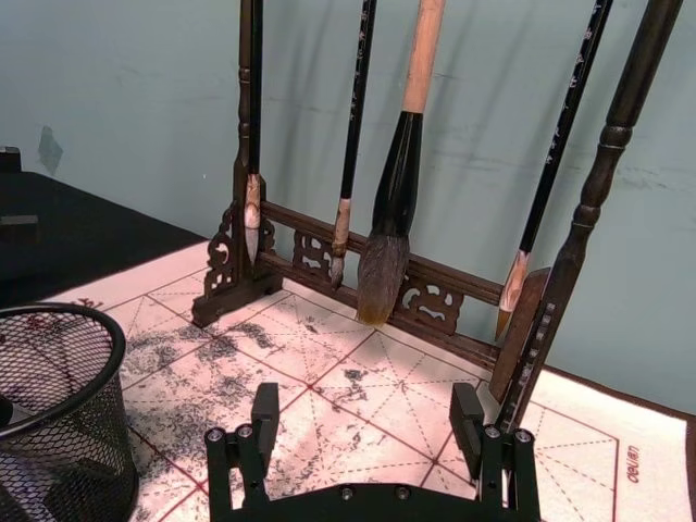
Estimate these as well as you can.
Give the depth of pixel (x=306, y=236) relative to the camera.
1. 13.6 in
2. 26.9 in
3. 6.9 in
1
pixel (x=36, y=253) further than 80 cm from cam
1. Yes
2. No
2
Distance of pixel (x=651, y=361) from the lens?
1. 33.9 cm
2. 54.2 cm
1
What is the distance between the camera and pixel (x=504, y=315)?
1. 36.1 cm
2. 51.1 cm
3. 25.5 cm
3
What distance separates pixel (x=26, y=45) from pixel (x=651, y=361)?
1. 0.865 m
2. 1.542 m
1
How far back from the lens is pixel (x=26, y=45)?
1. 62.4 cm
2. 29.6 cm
1
